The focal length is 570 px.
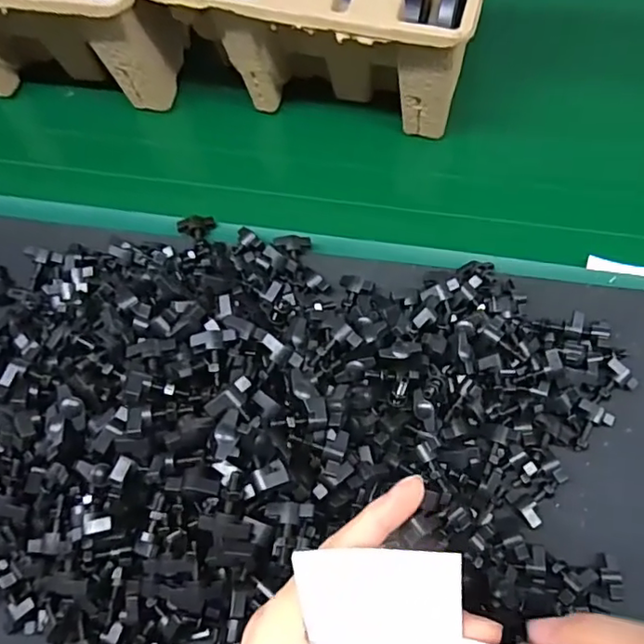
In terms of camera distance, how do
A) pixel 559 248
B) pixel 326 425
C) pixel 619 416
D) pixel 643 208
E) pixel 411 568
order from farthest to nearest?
pixel 559 248
pixel 643 208
pixel 619 416
pixel 326 425
pixel 411 568

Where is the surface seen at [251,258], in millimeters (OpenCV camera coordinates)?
(-47, -43, 415)

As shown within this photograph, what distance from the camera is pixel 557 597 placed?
11.72 inches

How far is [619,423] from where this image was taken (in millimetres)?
346

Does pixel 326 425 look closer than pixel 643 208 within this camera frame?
Yes

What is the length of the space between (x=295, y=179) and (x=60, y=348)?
0.961 ft

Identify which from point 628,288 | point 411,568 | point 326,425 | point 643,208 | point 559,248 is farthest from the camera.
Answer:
point 559,248

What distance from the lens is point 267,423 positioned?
1.014ft

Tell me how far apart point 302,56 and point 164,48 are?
0.352 feet

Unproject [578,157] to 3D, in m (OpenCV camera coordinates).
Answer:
(0.230, -0.145, 0.500)

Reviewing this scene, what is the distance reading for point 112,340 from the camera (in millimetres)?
350

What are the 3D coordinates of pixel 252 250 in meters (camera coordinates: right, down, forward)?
(-0.047, -0.049, 0.419)

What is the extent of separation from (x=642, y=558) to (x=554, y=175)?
0.340 metres

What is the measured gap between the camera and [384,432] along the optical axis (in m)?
0.333

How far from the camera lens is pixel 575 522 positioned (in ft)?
1.069

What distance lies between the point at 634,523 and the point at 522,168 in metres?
0.331

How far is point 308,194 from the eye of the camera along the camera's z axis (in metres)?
0.577

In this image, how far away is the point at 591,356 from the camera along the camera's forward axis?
35.3cm

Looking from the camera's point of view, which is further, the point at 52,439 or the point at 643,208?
the point at 643,208

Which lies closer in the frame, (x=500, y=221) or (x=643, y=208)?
(x=643, y=208)

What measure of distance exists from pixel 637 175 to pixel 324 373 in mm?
343

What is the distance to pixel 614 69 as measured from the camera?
0.471 m

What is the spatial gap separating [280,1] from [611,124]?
0.291m
